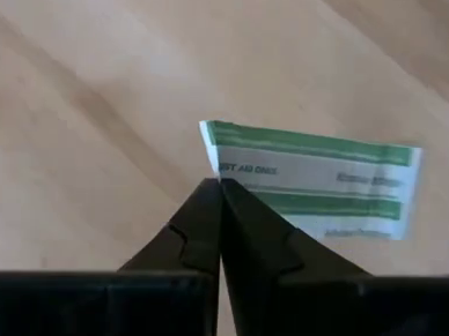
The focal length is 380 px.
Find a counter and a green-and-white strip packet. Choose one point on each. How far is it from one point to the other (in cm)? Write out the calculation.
Counter: pixel (49, 64), depth ~ 14.9 cm
Green-and-white strip packet: pixel (313, 183), depth ~ 13.5 cm
Gap in the image plane ~ 11.0 cm
Depth gap = 14.9 - 13.5 = 1.4 cm
Straight-line distance = sqrt(gap in the image plane**2 + depth gap**2) = sqrt(11.0**2 + 1.4**2) = 11.1 cm
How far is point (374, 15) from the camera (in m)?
0.131
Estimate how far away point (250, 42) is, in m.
0.138
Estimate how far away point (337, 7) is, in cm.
13.3
